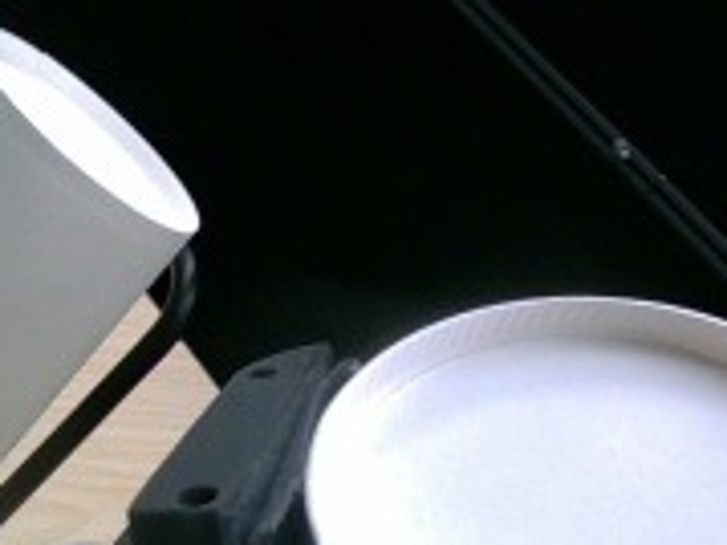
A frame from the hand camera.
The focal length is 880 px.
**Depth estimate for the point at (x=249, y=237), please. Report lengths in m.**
1.295 meters

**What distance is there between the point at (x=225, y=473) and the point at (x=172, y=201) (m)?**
0.127 meters

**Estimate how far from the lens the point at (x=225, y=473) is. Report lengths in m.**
0.077 meters

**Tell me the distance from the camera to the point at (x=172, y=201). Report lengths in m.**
0.197 meters

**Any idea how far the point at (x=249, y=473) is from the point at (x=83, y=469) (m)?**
0.329 meters

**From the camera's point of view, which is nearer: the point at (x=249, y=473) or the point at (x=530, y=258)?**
the point at (x=249, y=473)

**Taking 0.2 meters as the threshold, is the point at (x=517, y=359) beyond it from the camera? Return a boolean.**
false

